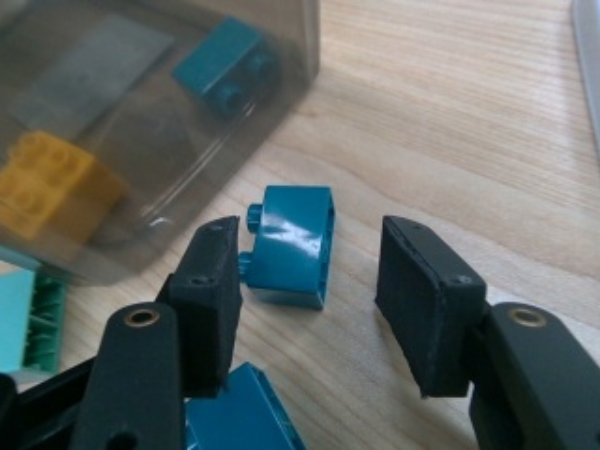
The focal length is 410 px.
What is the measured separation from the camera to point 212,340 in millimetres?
69

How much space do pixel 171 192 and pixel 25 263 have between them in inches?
1.66

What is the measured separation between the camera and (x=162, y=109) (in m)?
0.094

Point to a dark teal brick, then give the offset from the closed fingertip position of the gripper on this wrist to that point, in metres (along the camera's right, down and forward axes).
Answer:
[231, 64], offset (-0.020, -0.049, -0.006)

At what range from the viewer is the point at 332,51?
16.2 centimetres

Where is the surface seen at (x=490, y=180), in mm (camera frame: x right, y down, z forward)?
(57, -13, 125)

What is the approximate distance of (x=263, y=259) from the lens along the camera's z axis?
9.3 cm

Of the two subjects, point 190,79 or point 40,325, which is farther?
point 40,325

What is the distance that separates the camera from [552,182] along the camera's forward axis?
12.2cm

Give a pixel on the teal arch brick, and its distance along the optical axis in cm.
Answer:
[293, 246], 9.3 cm

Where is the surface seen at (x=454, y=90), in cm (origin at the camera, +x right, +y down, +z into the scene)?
(5.3, -4.6, 14.3)

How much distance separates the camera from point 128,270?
0.122 metres

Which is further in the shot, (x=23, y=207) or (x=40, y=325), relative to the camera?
(x=40, y=325)

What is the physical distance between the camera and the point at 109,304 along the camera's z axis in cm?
12.8

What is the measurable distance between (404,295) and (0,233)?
85mm

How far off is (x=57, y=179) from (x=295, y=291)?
0.183 feet

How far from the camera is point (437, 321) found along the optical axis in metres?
0.071

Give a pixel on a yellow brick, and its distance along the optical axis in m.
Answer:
[51, 182], 0.081 m

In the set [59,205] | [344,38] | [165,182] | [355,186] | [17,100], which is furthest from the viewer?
[344,38]

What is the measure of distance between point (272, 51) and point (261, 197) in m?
0.046
